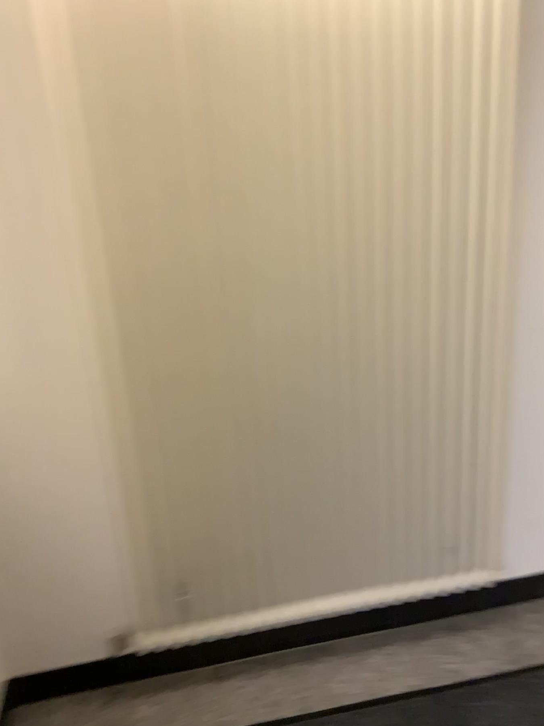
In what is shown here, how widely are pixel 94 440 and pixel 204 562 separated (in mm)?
436

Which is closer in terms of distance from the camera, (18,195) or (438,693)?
(18,195)

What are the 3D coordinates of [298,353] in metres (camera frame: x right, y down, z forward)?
(0.07, -0.03, 1.59)

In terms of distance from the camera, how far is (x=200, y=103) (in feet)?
4.39

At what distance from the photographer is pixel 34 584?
170cm

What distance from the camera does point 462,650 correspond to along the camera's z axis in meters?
1.84

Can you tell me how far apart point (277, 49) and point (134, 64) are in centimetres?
30

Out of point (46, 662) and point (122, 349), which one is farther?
point (46, 662)

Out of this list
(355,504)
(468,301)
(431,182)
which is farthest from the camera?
(355,504)

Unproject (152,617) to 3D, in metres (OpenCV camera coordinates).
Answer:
(-0.32, 0.69, 1.75)

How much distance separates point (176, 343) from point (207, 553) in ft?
1.91

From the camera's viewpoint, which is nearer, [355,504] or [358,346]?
[358,346]

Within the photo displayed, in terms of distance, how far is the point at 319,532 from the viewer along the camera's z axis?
5.64 ft

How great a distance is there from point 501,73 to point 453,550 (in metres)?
1.24

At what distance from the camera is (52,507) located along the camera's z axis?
5.41ft

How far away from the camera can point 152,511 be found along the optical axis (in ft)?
5.48

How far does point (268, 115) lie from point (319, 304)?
44 centimetres

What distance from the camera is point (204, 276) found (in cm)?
152

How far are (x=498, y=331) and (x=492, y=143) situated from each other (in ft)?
1.50

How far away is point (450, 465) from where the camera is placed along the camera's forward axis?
68.6 inches

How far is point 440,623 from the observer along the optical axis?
194 centimetres

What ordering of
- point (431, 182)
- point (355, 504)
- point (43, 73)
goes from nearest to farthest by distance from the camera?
point (43, 73) < point (431, 182) < point (355, 504)

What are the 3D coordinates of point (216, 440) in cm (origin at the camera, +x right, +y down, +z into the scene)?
(-14, 20, 161)
